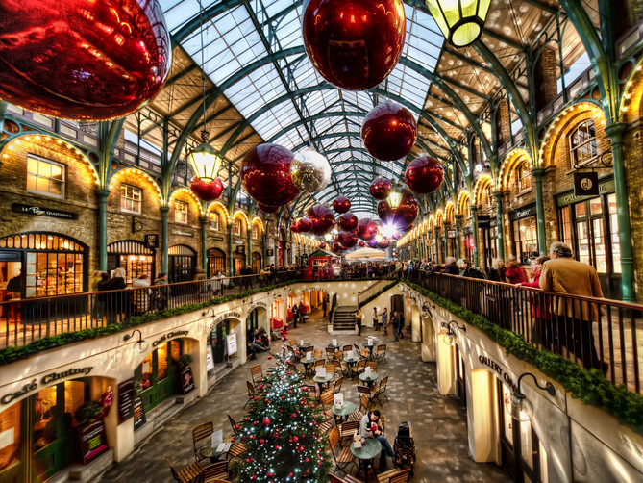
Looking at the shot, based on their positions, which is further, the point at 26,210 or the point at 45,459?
the point at 26,210

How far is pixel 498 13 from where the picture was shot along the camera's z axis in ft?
30.9

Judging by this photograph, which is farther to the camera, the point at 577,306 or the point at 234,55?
the point at 234,55

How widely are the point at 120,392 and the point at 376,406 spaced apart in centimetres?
777

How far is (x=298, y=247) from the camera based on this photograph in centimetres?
3797

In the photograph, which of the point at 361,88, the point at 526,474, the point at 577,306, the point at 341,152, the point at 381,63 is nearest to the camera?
the point at 381,63

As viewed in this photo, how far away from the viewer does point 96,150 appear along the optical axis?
35.4ft

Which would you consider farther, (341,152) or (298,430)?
(341,152)

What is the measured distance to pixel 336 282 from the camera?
23953 mm

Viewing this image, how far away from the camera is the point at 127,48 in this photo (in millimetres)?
1532

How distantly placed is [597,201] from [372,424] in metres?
8.60

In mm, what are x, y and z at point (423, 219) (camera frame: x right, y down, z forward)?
(10207, -2167, 29418)

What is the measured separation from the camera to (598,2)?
23.5 ft

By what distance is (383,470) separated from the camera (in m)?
7.01

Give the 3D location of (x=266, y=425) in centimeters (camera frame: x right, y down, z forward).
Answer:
(-92, 311, 497)

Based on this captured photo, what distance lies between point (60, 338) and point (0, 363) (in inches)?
37.7

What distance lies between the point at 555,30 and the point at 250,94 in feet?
43.1

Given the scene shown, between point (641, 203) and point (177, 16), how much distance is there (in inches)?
571

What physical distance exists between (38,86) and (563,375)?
4971mm

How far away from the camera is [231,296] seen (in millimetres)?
13166

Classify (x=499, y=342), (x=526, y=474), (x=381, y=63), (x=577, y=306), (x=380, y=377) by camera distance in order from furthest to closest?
(x=380, y=377) > (x=526, y=474) > (x=499, y=342) > (x=577, y=306) > (x=381, y=63)

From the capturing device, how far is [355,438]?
267 inches

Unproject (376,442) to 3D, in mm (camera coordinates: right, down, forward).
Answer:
(1306, 4769, 6996)
